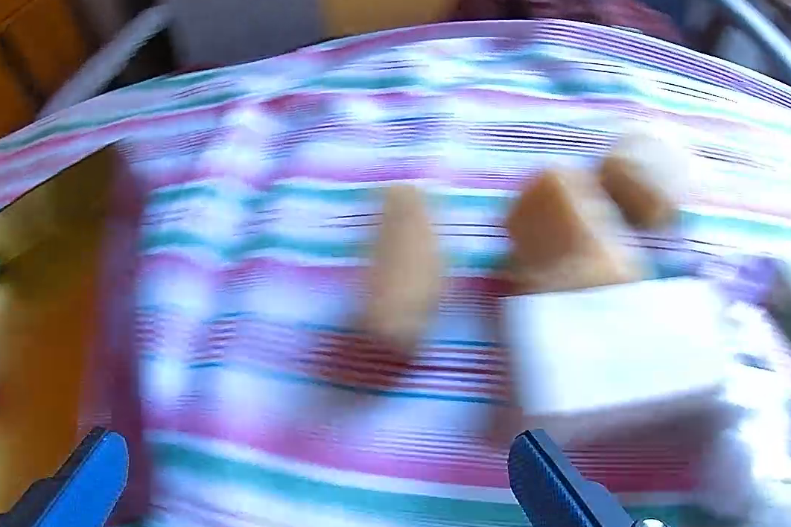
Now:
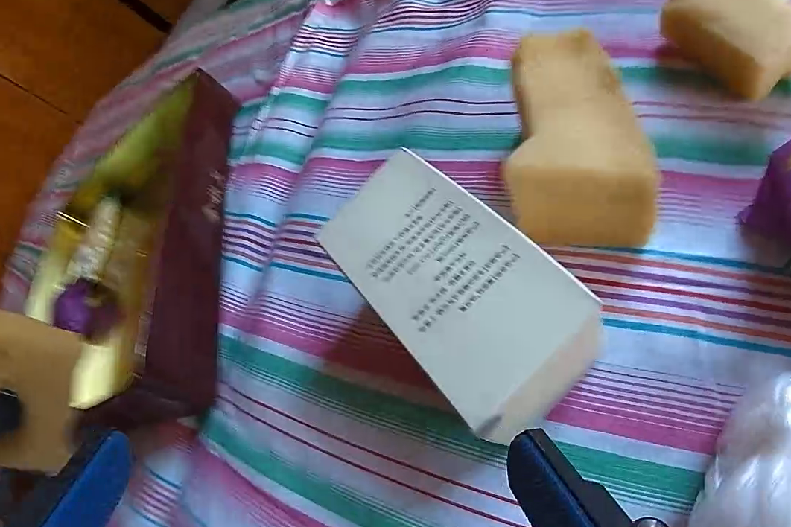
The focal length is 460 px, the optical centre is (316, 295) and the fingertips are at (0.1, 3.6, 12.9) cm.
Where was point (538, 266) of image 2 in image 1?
[546, 366]
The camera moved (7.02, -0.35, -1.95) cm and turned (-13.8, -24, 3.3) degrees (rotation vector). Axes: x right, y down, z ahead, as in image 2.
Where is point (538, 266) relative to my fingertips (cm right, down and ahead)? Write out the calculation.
Same point in image 1: (546, 366)
Lens distortion: large, but it mostly cancels out here
Corrected for the turn = (546, 366) rotated by (13.8, 24, -3.3) degrees = (875, 233)
Shift in x = 875 - 538 = 337 px
Pixels from centre = 875 - 316 = 559 px
Depth = (focal length · move right - pixels from centre · move ahead) / shift = (460 · 7.02 - 559 · (-1.95)) / 337 = (3229.2 - (-1090.05)) / 337 = 4319.25 / 337 = 12.8 cm
Right of the camera ≈ 6.8 cm
Down from the camera ≈ -0.9 cm
Offset = (right, down, depth) - fingertips = (6.8, -0.9, 12.8) - (0.1, 3.6, 12.9) = (6.7, -4.5, -0.1) cm
Between the fingers? no
